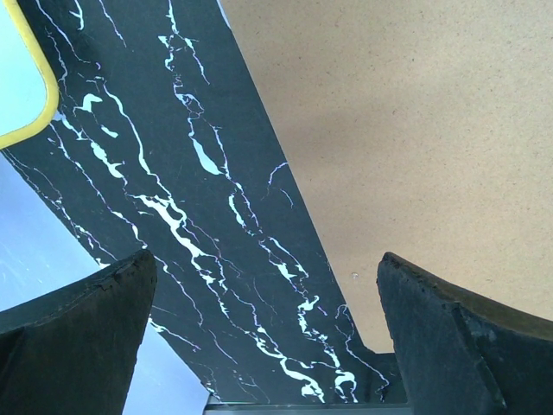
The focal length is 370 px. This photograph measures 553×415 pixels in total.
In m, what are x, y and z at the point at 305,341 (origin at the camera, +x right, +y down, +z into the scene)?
(0.025, 0.116, 0.321)

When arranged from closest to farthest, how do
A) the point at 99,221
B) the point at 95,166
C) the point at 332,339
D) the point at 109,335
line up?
the point at 109,335 < the point at 95,166 < the point at 99,221 < the point at 332,339

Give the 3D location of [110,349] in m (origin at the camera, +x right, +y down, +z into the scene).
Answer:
(-0.048, 0.041, 0.105)

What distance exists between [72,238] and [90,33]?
0.173m

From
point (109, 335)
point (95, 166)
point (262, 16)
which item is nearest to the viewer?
point (109, 335)

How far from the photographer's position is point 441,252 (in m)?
0.234

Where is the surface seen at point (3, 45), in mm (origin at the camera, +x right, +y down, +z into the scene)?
(-132, -79, 178)

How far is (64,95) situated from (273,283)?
7.44 inches

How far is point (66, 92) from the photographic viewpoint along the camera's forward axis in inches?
8.79

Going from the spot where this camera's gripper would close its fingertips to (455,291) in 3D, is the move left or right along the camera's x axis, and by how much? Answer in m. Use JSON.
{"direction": "right", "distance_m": 0.051}

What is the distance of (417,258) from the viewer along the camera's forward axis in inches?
9.48

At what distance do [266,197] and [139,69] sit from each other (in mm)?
104

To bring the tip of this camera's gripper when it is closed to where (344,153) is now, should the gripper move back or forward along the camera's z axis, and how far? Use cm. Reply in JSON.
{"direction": "forward", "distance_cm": 6.0}

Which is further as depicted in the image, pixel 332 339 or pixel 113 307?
pixel 332 339

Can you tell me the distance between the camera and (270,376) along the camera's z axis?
36.5 cm

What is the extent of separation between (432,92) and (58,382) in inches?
7.27

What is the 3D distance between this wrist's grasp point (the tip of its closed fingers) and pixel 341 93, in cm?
9.5

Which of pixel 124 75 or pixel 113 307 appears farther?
pixel 124 75

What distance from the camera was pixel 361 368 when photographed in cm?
32.6

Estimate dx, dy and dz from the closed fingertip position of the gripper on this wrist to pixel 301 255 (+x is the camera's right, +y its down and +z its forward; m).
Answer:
(0.022, 0.014, 0.113)

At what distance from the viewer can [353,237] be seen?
0.792 ft

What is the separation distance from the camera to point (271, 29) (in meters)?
0.179

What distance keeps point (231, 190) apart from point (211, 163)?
22 mm

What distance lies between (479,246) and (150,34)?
22.2 centimetres

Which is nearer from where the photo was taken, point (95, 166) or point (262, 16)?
point (262, 16)

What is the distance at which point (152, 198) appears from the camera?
10.23 inches

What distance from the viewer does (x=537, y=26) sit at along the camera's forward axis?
15.7cm
